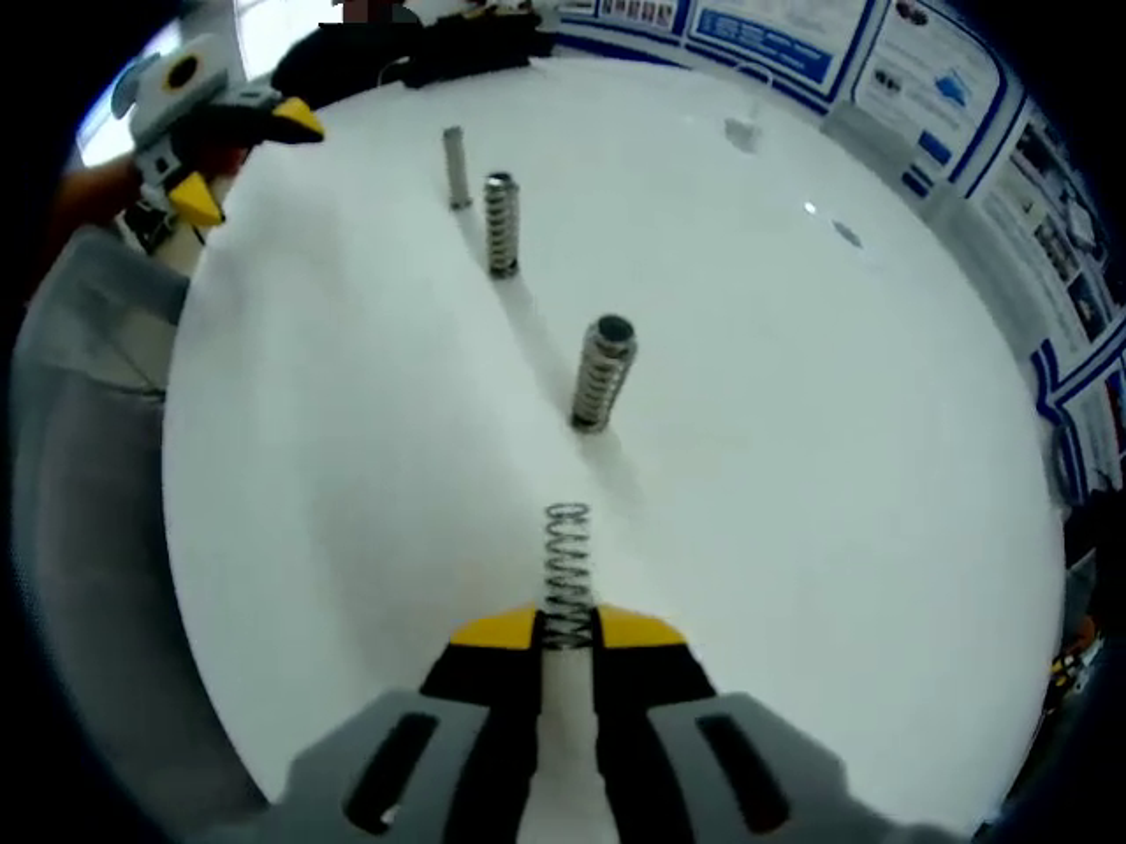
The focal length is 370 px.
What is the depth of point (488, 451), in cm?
14.3
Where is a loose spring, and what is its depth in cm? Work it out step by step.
Pixel: (567, 560)
Endpoints: (544, 576), (590, 576)
Apparent size = 590 − 544 = 46 px
Physical size ≈ 1.7 cm
Depth = focal length × physical size ÷ apparent size = 370 × 1.7 ÷ 46 = 13.7 cm
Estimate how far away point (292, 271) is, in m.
0.17
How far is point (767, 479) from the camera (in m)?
0.15
